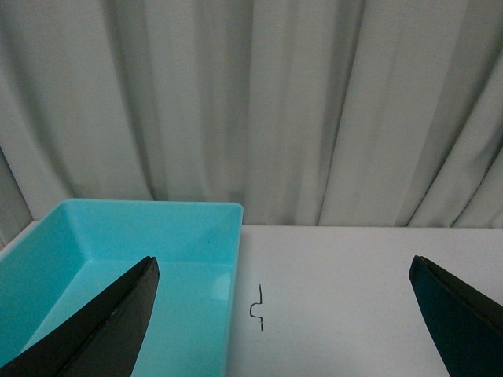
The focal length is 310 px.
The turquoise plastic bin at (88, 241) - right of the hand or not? no
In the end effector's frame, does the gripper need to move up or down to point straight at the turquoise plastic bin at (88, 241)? Move down.
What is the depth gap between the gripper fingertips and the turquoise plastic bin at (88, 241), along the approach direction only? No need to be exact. 0.27 m ahead.
